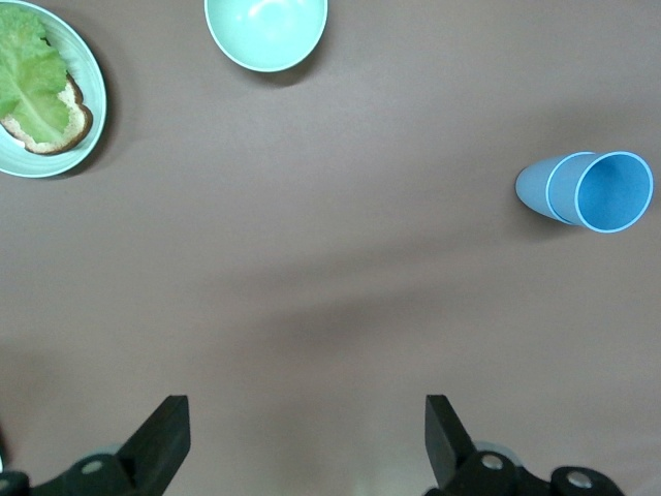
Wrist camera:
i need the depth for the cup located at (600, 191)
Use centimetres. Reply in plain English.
The depth is 44.3 cm.
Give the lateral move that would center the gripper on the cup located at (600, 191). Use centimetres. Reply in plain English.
30.7 cm right, more or less.
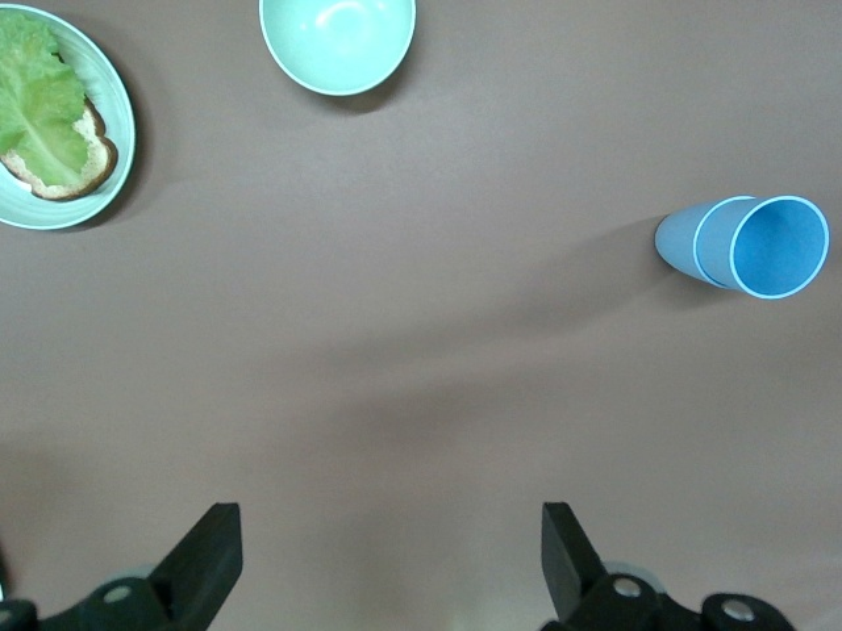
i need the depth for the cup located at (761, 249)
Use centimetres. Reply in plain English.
The depth is 44.7 cm.
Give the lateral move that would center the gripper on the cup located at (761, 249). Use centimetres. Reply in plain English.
30.7 cm right, more or less.
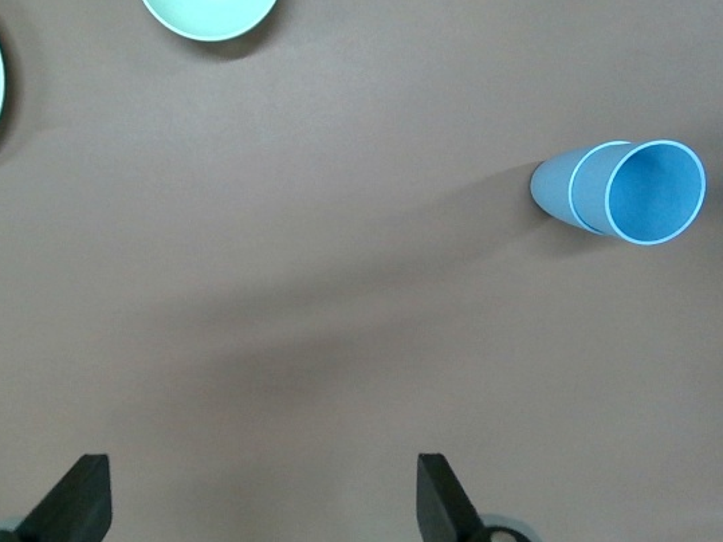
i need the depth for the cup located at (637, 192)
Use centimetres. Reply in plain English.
The depth is 45.1 cm.
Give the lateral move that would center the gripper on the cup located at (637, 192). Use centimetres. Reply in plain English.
30.7 cm right, more or less.
